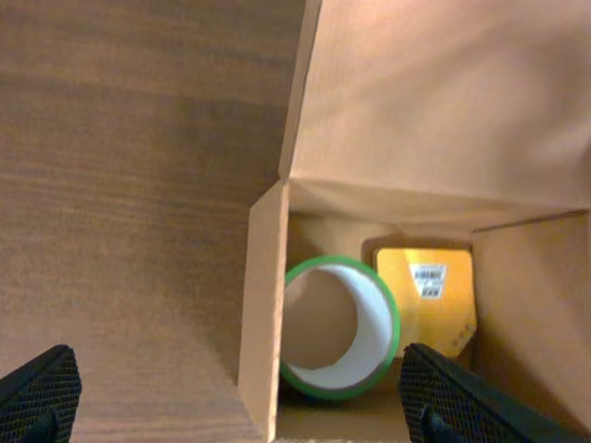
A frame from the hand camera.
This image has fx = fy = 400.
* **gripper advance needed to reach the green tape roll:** 11.6 centimeters
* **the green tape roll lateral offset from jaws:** right 5.9 centimeters
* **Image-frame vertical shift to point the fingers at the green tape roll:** down
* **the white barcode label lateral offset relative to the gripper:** right 14.2 centimeters
